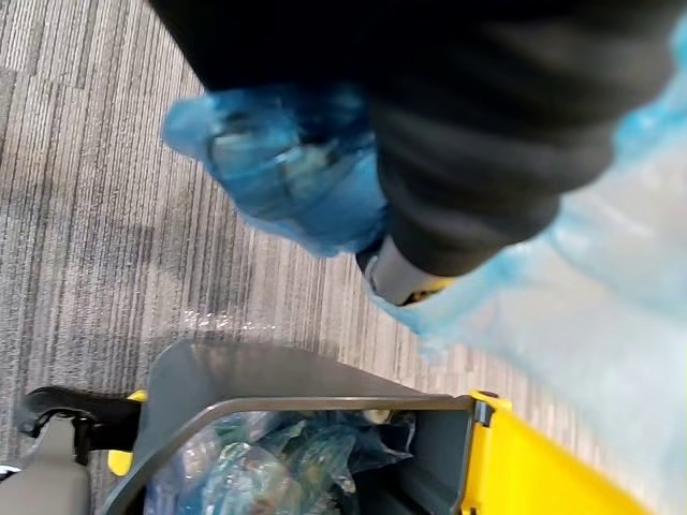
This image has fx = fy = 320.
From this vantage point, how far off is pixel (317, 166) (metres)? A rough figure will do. ~0.09 meters.
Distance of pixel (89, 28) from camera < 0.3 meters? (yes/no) No.
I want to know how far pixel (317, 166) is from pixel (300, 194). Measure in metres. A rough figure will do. ~0.01 meters.
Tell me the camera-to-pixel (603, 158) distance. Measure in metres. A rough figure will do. ~0.06 meters.
